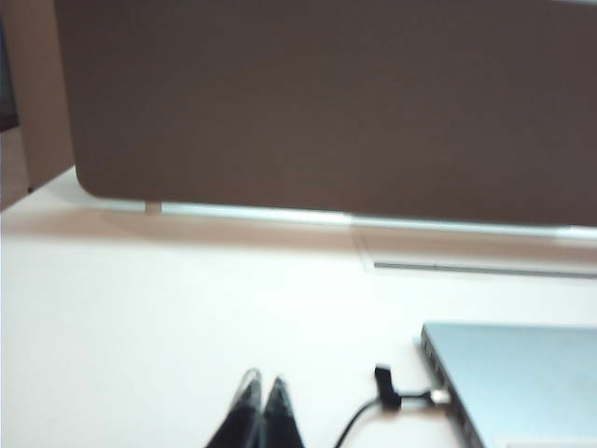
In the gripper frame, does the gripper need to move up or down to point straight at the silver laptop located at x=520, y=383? down
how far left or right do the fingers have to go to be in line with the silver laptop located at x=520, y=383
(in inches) right: 7.0 in
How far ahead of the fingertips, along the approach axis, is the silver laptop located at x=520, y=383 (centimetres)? about 17.4 cm
